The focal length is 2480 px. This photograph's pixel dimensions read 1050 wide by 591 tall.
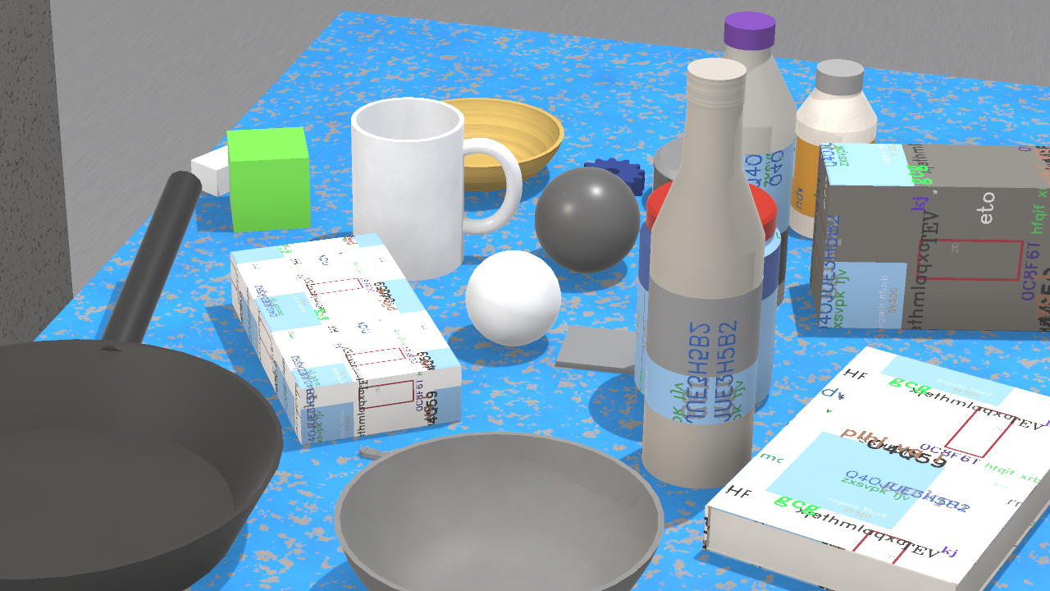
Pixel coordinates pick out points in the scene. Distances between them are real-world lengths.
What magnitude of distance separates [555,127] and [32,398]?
465 millimetres

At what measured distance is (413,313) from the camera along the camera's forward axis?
143.4 cm

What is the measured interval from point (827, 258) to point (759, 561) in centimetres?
27.0

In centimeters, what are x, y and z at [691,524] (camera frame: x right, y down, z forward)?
(8.7, 12.1, 130.5)

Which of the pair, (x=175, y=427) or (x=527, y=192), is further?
(x=527, y=192)

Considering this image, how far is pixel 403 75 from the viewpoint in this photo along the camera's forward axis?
1853 mm

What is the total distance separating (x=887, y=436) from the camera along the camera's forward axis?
4.381 ft

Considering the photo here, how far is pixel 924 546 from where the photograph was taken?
1239mm

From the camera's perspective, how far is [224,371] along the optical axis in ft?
4.438

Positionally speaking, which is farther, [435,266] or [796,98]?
[796,98]

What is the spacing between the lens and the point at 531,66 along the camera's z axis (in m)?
1.872

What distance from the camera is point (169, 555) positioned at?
47.13 inches

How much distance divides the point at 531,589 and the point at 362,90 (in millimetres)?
668

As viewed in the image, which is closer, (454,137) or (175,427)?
(175,427)

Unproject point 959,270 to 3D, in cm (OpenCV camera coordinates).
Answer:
(26.0, -1.5, 148.4)

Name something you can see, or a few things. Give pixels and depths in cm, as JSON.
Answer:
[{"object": "ball", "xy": [513, 298], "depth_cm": 144.3}, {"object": "mug", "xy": [421, 183], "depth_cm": 152.2}]

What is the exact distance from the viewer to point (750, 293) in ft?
4.244

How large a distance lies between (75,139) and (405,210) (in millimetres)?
1781
